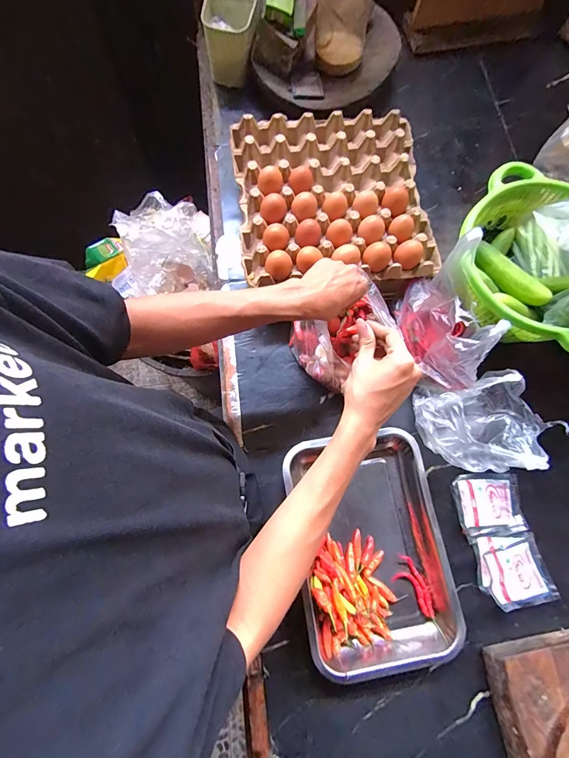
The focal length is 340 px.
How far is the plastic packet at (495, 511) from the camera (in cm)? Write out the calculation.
Endpoints: (453, 480), (528, 529)
Real span ≈ 13.5 cm
Span in pixels = √((528 - 453)² + (529 - 480)²) = 90 px
Distance = focal length · real span / span in pixels = 340 · 13.5 / 90 = 51.0 cm
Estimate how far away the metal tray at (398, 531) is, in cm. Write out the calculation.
Endpoints: (327, 437), (375, 679)
Real span ≈ 35.1 cm
Span in pixels = √((375 - 327)² + (679 - 437)²) = 247 px
Distance = focal length · real span / span in pixels = 340 · 35.1 / 247 = 48.3 cm
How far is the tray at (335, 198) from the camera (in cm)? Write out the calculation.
Endpoints: (240, 244), (436, 244)
Real span ≈ 32.1 cm
Span in pixels = 436 - 240 = 196 px
Distance = focal length · real span / span in pixels = 340 · 32.1 / 196 = 55.7 cm
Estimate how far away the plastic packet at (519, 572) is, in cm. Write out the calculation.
Endpoints: (492, 536), (511, 612)
Real span ≈ 11.3 cm
Span in pixels = √((511 - 492)² + (612 - 536)²) = 78 px
Distance = focal length · real span / span in pixels = 340 · 11.3 / 78 = 49.3 cm
